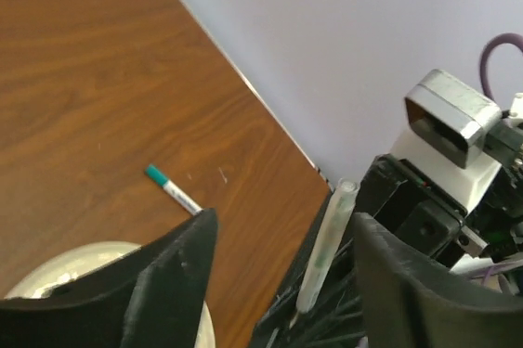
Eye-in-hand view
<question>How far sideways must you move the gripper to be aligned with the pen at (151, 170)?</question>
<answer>left 7.2 in</answer>
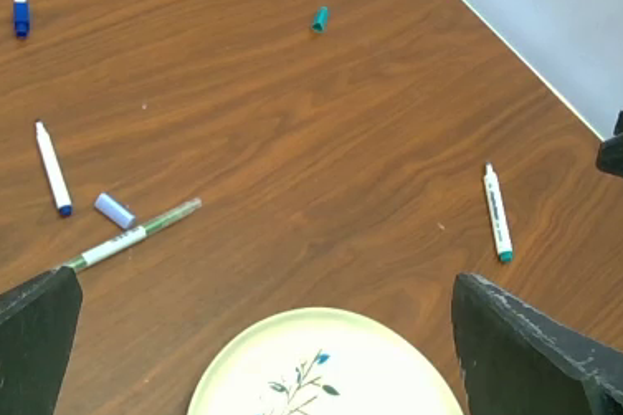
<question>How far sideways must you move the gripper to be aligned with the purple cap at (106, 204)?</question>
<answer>left 5.2 in</answer>
